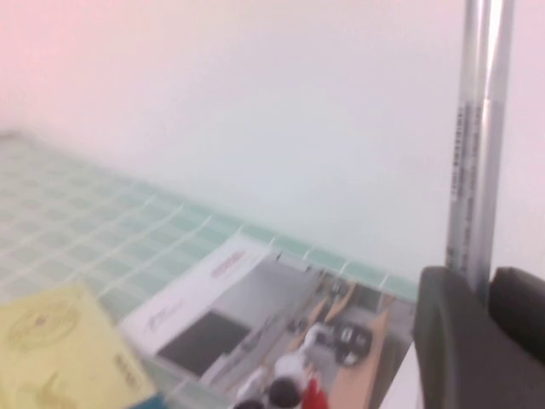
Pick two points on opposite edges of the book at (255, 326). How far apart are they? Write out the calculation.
True size ≈ 24.6 cm
Endpoints: (162, 290), (392, 379)
Size in pixels = √((392 − 162)² + (379 − 290)²) = 247 px
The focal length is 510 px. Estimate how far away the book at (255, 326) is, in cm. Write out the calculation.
Distance = focal length × true size ÷ size in pixels = 510 × 24.6 ÷ 247 = 50.8 cm
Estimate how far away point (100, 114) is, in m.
0.766
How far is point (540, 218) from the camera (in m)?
0.488
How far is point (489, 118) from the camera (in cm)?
11.1
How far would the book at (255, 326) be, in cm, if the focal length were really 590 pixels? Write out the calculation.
Distance = focal length × true size ÷ size in pixels = 590 × 24.6 ÷ 247 = 58.8 cm
